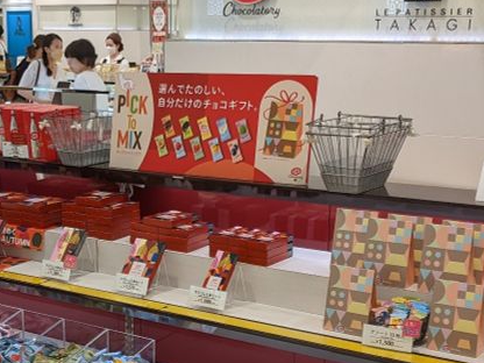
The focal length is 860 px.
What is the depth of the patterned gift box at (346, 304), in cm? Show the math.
Edge pixels: (353, 267), (344, 334)
True size ~ 19.9 cm
Size in pixels = sqrt((353 - 344)**2 + (334 - 267)**2) = 68 px
Distance = focal length * true size / size in pixels = 860 * 19.9 / 68 = 251.7 cm
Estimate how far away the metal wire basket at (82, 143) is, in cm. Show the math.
Edge pixels: (45, 127), (111, 127)
True size ~ 25.1 cm
Size in pixels = 111 - 45 = 66 px
Distance = focal length * true size / size in pixels = 860 * 25.1 / 66 = 327.1 cm
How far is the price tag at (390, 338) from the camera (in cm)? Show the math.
Edge pixels: (361, 334), (413, 343)
True size ~ 14.5 cm
Size in pixels = sqrt((413 - 361)**2 + (343 - 334)**2) = 53 px
Distance = focal length * true size / size in pixels = 860 * 14.5 / 53 = 235.3 cm
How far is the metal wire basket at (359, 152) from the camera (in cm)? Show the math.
Edge pixels: (307, 131), (412, 130)
True size ~ 31.8 cm
Size in pixels = sqrt((412 - 307)**2 + (131 - 130)**2) = 105 px
Distance = focal length * true size / size in pixels = 860 * 31.8 / 105 = 260.5 cm
